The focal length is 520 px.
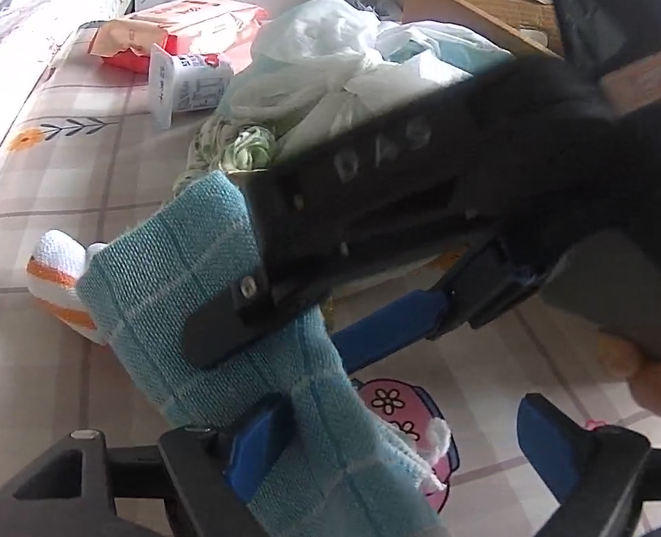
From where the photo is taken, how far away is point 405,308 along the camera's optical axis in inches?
7.82

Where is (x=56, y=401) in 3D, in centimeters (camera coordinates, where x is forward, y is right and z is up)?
(21.0, -12.8, -5.9)

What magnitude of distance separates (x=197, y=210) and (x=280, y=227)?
2.49 inches

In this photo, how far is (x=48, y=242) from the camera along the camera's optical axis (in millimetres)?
233

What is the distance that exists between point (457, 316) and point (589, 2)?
126 mm

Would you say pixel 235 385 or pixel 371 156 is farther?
pixel 235 385

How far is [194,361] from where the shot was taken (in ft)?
0.51

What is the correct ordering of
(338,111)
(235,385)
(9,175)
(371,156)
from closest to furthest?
(371,156) < (235,385) < (338,111) < (9,175)

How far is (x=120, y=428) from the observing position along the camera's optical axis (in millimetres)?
206

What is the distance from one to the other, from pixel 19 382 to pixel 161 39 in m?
0.38

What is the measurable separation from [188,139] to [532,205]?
1.093ft

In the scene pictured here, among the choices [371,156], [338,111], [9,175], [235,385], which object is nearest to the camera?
[371,156]

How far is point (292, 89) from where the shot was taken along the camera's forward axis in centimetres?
28.9

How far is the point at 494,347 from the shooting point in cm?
26.1

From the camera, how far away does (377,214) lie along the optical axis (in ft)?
0.37

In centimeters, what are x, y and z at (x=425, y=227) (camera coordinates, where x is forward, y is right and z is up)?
(11.8, 2.2, 1.0)

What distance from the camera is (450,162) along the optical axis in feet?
0.34

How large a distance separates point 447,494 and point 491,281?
3.55 inches

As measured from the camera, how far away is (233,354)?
6.01 inches

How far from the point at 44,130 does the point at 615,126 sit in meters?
0.44

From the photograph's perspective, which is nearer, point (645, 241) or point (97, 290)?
point (645, 241)

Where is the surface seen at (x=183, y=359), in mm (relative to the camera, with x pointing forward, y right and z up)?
(160, -48, -29)

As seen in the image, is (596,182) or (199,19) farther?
(199,19)
